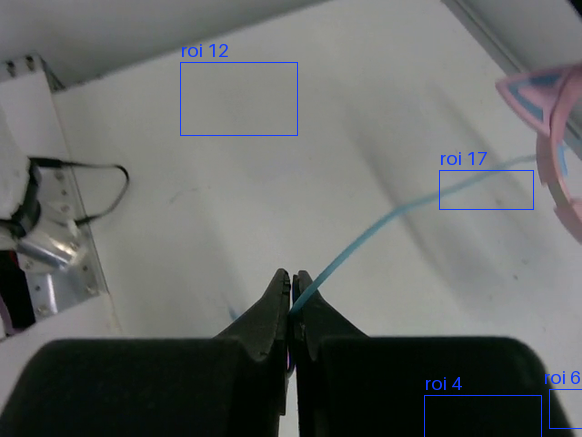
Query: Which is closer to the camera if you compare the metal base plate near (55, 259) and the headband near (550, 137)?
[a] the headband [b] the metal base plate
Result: a
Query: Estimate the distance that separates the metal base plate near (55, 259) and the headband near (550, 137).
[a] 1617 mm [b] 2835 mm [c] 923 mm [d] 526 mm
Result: d
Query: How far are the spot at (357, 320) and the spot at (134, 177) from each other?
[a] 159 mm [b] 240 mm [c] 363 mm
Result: c
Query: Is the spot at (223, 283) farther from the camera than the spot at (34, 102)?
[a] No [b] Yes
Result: a
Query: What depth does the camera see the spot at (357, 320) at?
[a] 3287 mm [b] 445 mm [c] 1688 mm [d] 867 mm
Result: b
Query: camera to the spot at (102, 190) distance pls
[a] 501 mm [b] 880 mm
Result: a
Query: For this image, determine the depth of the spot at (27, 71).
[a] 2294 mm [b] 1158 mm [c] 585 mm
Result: c
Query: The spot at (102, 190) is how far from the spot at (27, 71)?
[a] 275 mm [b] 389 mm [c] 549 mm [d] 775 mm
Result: a
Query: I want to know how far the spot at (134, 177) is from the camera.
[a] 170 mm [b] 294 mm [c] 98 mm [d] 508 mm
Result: d
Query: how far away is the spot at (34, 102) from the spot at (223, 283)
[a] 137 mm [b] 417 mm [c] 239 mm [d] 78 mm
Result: b
